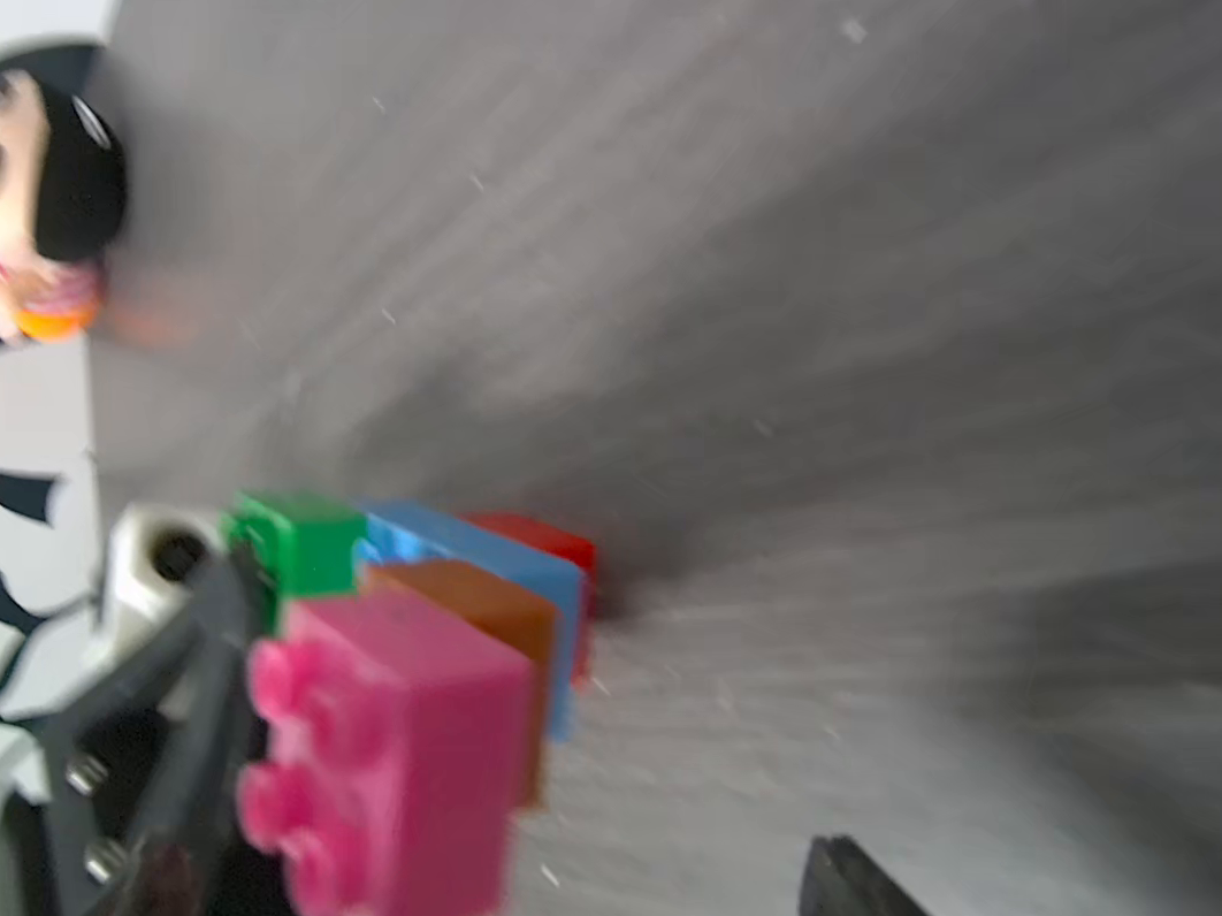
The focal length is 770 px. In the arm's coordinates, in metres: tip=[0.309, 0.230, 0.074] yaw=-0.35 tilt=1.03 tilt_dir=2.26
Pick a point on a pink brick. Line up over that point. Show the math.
Pink brick: pixel (398, 765)
Spot straight below the gripper: (813, 762)
Error right in the picture ≈ -0.004 m
Error up in the picture ≈ 0.014 m
Picture right, in the arm's axes = (cos(yaw), sin(yaw)) = (cos(-0.35), sin(-0.35)) = (0.939, -0.343)
Picture up, in the arm's axes = (-sin(yaw), cos(yaw)) = (0.343, 0.939)
Move = error right · picture right + error up · picture up = -0.004 · (0.939, -0.343) + 0.014 · (0.343, 0.939) = (0.001, 0.015) m
New position = tip + move = (0.309, 0.230) + (0.001, 0.015) = (0.310, 0.245) m
Distance to move = √(0.001² + 0.015²) = 0.015 m
Already lined up (within 0.02 m)? 0.015 < 0.02, so yes
